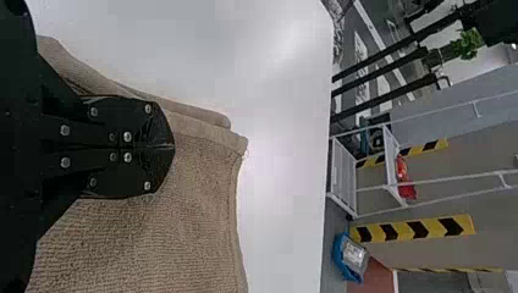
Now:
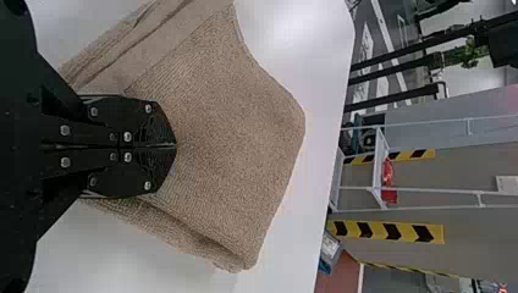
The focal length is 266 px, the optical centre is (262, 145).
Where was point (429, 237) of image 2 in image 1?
[458, 229]
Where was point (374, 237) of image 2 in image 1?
[400, 238]
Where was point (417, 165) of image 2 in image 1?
[431, 157]
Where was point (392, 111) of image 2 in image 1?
[397, 108]
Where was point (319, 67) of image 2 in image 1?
[298, 52]
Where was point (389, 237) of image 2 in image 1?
[416, 236]
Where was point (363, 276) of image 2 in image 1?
[398, 285]
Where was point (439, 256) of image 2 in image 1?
[474, 250]
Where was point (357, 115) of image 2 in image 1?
[362, 118]
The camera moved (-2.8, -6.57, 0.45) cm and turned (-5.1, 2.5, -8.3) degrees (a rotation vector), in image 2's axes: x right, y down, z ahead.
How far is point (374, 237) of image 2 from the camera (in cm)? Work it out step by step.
Match in image 1: (400, 238)
Lens distortion: small
With the camera's turn undone = (400, 238) rotated by (5.1, -2.5, 8.3) degrees = (370, 228)
Parallax in y = 228 - 237 = -9 px, too small to triangulate
Depth by eye: about 190.6 cm
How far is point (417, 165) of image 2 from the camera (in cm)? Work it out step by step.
Match in image 1: (431, 157)
Lens distortion: small
With the camera's turn undone = (431, 157) rotated by (5.1, -2.5, 8.3) degrees = (413, 156)
Parallax in y = 156 - 165 = -9 px, too small to triangulate
Depth by eye: about 200.6 cm
